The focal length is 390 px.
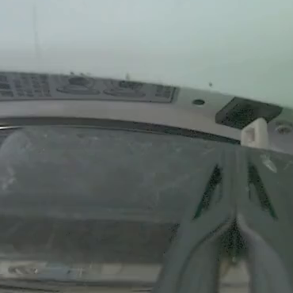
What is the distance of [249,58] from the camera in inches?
3.58

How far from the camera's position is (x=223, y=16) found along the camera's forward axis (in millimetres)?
79

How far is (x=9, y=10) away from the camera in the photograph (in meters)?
0.086

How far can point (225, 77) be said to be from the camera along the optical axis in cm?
10.0

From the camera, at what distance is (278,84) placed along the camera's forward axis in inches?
3.93

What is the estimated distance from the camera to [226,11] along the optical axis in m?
0.078

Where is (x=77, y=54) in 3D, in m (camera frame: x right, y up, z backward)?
(-0.016, 0.022, -0.097)

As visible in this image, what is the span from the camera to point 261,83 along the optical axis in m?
0.100

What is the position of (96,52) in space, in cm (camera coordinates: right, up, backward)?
(-1.2, 2.2, -9.6)

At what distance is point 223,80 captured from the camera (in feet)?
0.331

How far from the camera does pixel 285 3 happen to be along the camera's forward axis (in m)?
0.074
